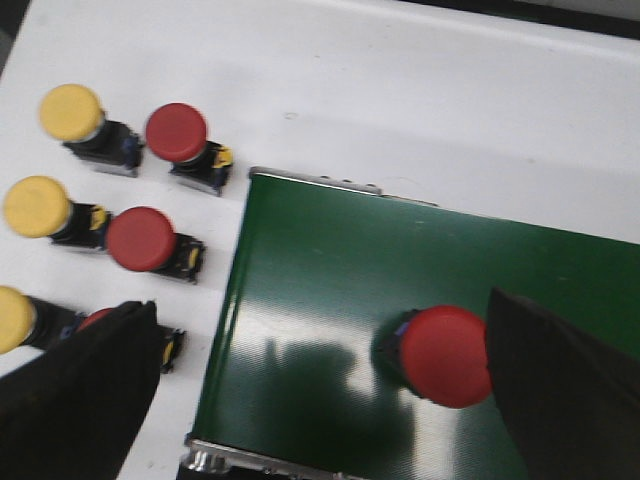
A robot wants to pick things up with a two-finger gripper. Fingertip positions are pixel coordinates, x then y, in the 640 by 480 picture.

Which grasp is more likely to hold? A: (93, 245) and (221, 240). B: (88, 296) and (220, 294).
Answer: A

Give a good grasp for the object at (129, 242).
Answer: [[127, 291], [186, 210]]

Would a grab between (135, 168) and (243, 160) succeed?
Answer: Yes

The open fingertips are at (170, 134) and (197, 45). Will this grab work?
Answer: No

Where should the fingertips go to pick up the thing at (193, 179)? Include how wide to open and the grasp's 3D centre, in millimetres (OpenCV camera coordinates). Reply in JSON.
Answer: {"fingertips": [[150, 177], [229, 128]], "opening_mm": 60, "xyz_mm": [-85, -42, 319]}

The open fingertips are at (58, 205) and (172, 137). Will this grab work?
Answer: No

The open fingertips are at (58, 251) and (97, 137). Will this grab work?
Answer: No

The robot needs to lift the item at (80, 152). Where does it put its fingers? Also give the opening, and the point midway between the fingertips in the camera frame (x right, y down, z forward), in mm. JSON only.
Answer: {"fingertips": [[36, 125], [144, 139]], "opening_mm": 74, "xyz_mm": [-151, -56, 324]}

